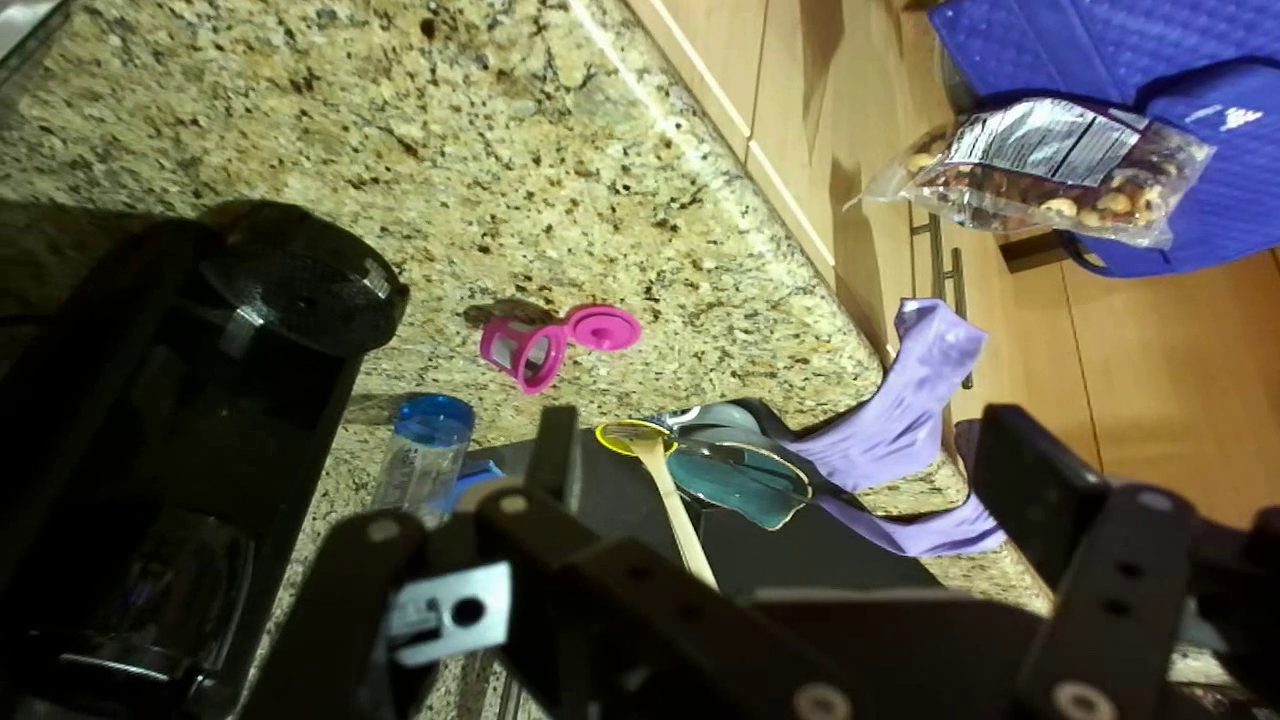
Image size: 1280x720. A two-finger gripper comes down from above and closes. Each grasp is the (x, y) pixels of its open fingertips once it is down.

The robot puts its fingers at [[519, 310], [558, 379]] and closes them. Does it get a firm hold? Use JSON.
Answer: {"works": true}

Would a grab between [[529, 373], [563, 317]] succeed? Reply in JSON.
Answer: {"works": false, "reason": "slips"}

